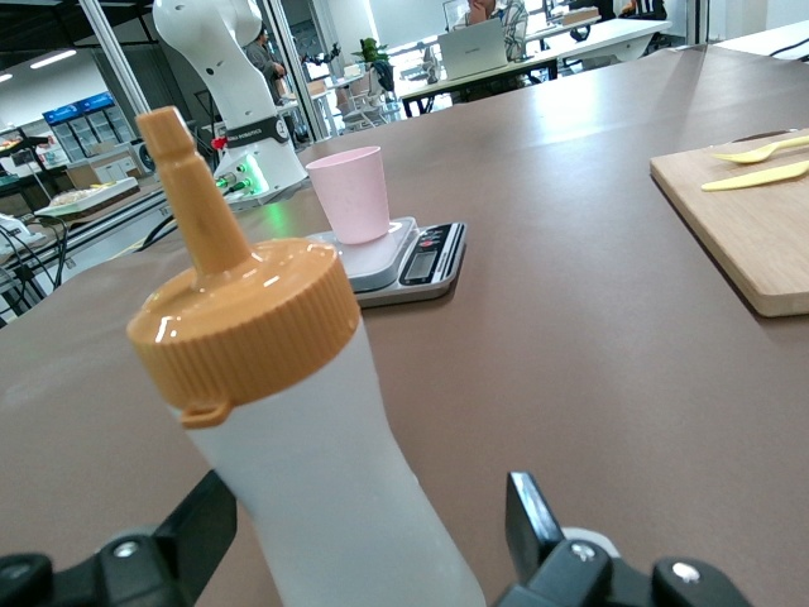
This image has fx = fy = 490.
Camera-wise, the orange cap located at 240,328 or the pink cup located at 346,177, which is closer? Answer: The orange cap
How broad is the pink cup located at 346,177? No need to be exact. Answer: About 0.06 m
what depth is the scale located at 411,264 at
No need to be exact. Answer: About 0.46 m
